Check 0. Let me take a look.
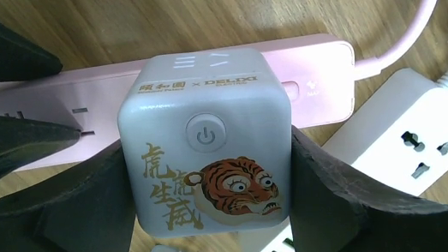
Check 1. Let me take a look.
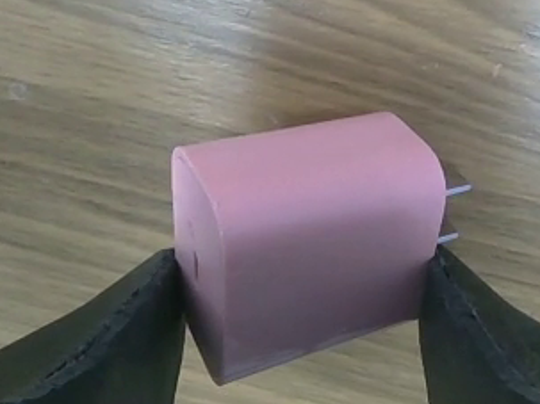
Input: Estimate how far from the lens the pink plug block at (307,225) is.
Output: Depth: 11.9 cm.
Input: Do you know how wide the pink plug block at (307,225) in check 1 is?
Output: Close to 5.0 cm.
